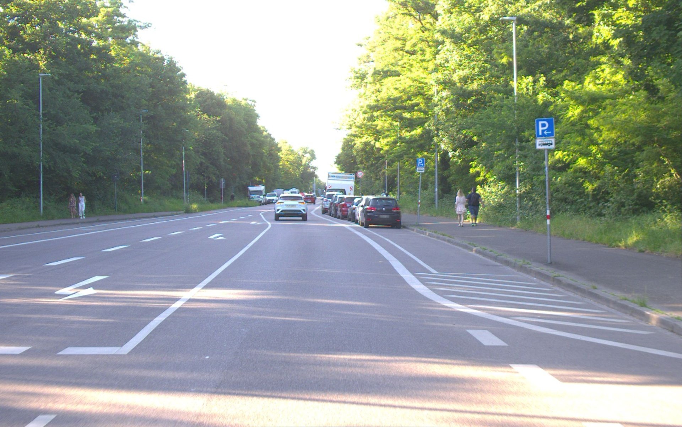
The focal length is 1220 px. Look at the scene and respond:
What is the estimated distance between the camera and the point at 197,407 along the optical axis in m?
8.65

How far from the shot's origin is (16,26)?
79.3m

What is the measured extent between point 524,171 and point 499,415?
4237cm

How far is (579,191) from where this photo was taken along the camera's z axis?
42.6 metres

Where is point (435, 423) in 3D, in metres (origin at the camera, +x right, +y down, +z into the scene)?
(0.66, 1.46, 8.33)

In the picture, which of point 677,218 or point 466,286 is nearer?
point 466,286

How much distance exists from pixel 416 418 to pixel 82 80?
7135 cm

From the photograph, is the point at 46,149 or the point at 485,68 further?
the point at 46,149

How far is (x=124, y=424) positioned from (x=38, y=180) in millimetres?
71351

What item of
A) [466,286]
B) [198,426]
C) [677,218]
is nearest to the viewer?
[198,426]

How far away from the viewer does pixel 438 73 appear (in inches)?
2938

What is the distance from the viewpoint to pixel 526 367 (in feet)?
36.1

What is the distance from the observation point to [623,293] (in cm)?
1901

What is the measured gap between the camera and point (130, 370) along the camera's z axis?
34.2ft

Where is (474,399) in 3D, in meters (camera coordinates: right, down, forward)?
(1.03, 1.43, 9.22)

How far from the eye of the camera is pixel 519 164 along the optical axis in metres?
52.9

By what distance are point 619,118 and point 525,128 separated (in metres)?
13.0

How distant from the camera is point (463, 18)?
65.1 meters

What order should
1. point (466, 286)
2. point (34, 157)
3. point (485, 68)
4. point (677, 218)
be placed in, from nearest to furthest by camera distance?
point (466, 286), point (677, 218), point (485, 68), point (34, 157)

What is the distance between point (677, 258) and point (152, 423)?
68.3 feet

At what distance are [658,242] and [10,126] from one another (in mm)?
50534

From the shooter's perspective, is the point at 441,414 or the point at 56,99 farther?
the point at 56,99

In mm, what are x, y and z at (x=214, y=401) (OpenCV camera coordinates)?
(-906, 1391, 8854)
